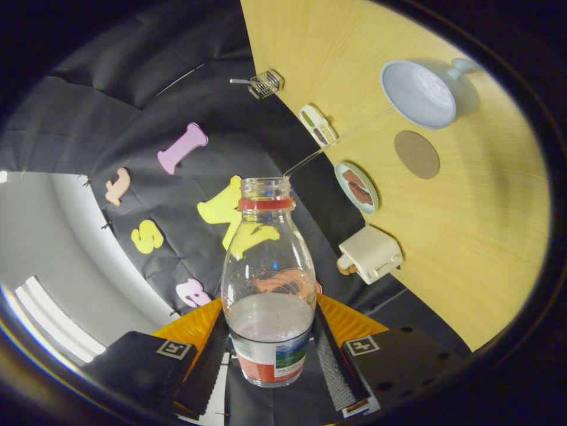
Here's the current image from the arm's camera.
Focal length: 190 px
### From this vantage point, how far off is the round brown coaster at column 416, row 154 in cm?
about 22.4 cm

### So how far away from us is the surface at column 308, row 191 in this picture in cm?
about 76.5 cm

### How far away does the surface at column 231, row 132 sit from the point where this was shot in cm?
about 76.1 cm

